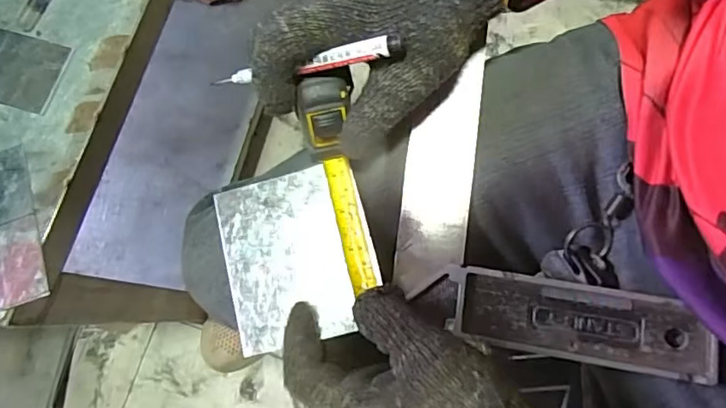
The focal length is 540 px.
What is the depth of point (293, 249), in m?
0.353
